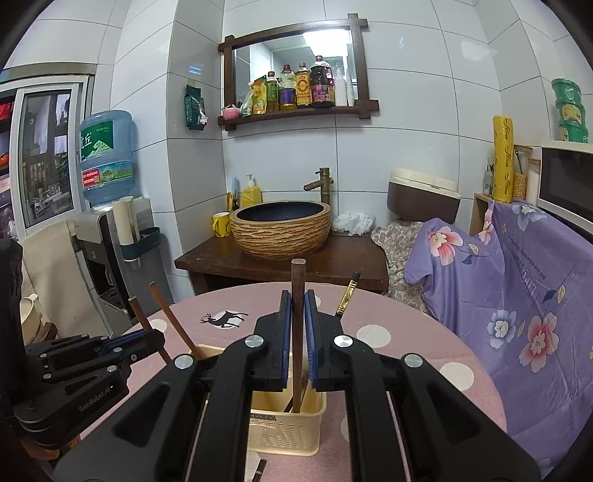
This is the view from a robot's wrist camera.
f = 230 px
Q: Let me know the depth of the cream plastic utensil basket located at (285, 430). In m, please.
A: 0.159 m.
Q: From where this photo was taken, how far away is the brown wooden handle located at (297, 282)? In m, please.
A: 0.120 m.
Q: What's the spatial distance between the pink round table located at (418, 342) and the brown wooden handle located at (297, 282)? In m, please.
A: 0.392 m.
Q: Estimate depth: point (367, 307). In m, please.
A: 0.505 m.
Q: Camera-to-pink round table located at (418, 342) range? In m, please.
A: 0.371 m.
